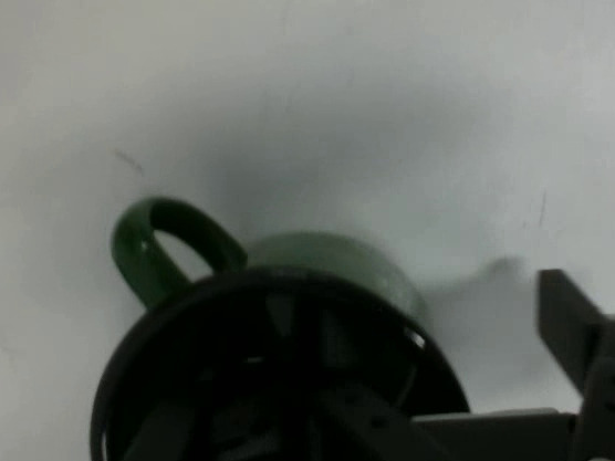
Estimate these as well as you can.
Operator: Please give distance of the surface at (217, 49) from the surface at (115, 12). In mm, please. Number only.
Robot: 33
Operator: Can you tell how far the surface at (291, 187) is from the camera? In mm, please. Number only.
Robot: 210
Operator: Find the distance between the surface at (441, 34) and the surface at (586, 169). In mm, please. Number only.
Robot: 59
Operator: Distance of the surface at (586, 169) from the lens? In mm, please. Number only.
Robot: 199
